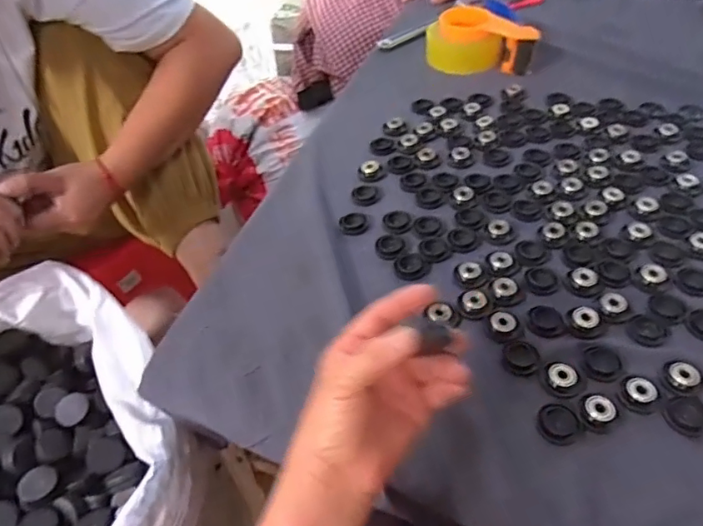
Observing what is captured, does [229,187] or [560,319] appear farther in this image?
[229,187]

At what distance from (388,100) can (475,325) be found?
1.337 ft

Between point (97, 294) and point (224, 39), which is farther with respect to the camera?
point (224, 39)

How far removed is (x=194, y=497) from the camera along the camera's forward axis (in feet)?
1.68

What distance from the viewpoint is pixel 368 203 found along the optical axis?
0.61 metres

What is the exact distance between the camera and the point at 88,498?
491 mm

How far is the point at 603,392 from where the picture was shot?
1.410ft

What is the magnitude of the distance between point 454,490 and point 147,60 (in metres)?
0.57

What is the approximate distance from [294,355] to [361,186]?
24.2 cm

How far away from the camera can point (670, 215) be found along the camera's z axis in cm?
56.4

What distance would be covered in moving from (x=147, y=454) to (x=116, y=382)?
0.304 feet

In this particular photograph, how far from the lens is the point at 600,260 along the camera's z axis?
523 mm

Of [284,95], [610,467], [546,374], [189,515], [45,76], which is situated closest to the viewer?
[610,467]

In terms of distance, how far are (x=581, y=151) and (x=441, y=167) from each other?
171 millimetres

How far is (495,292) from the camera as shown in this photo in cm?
50.0

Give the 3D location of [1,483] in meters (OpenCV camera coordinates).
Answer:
(-0.327, 0.206, 0.491)

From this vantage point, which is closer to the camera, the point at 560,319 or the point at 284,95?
the point at 560,319

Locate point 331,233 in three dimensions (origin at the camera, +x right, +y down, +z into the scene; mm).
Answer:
(-21, -32, 565)

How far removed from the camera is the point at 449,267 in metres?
0.54

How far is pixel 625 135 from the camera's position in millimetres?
661

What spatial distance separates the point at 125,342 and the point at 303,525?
0.30m

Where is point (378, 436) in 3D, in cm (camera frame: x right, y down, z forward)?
(1.7, 10.6, 32.1)

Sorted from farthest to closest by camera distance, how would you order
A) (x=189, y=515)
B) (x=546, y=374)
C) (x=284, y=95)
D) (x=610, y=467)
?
(x=284, y=95) → (x=189, y=515) → (x=546, y=374) → (x=610, y=467)
